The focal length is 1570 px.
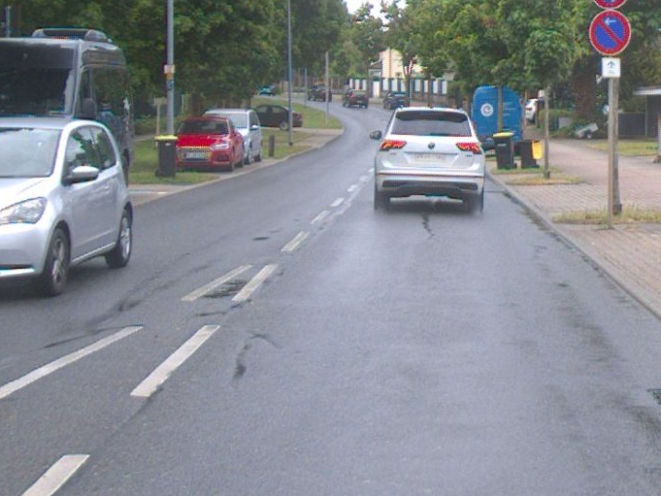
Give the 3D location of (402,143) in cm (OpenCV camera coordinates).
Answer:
(113, -156, 2471)

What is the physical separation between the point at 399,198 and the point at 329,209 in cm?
349

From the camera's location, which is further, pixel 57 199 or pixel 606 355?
pixel 57 199

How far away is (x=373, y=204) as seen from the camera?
24841 mm

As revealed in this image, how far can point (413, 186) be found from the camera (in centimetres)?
2479

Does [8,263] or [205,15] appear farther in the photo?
[205,15]

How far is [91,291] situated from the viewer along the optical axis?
47.1 ft

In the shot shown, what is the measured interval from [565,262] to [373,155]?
29.7 ft

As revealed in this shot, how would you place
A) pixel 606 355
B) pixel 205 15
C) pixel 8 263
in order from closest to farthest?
pixel 606 355, pixel 8 263, pixel 205 15

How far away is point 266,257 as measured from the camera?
16.7m

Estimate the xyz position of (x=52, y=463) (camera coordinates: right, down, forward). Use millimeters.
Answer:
(-1220, 903, 7299)

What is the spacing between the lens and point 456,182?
81.2 ft

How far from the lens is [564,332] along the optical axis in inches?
433

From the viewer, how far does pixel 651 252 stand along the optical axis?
54.2 feet

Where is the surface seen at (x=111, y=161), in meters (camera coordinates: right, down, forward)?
(-2.04, -0.79, 15.10)

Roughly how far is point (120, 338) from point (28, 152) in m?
5.55

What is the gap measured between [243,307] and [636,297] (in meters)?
3.27

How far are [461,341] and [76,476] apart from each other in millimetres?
4217

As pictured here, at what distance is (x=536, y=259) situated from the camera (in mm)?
16418

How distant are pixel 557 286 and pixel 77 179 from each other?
447 centimetres

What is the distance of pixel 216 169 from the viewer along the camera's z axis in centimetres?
3746

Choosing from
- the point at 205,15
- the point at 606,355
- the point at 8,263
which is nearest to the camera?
the point at 606,355
